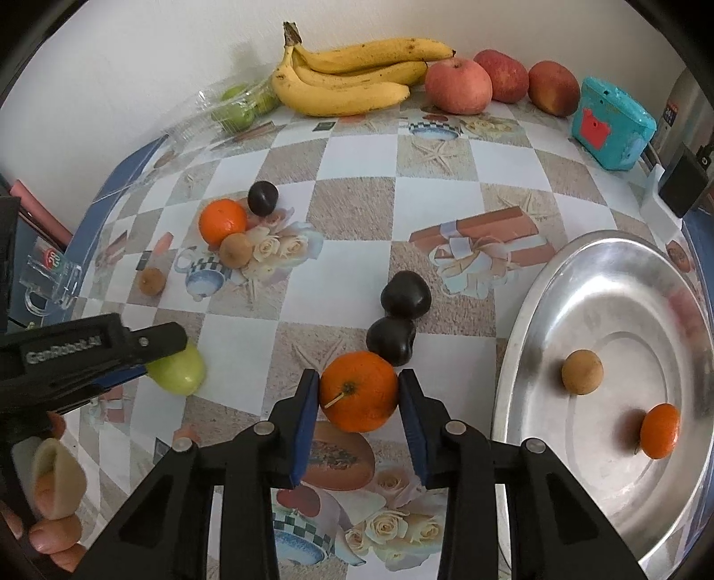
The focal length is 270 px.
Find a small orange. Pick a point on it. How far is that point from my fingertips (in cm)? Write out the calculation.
Where the fingertips would meet: pixel (358, 382), depth ≈ 12.9 cm
Small orange: pixel (358, 385), depth ≈ 11.2 cm
Forward = object depth − fingertip depth = 11.2 − 12.9 = -1.7 cm
Right of the fingertips ≈ 0.0 cm
Down from the fingertips ≈ -0.3 cm
Distance = √(forward² + right² + down²) = √((-1.7)² + 0.0² + (-0.3)²) = 1.7 cm
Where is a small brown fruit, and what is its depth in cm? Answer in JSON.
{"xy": [152, 280], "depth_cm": 19.3}
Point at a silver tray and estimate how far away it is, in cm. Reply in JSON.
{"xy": [591, 308], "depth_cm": 13.1}
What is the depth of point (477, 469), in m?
0.057
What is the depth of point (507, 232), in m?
0.165
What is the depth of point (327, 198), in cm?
20.3
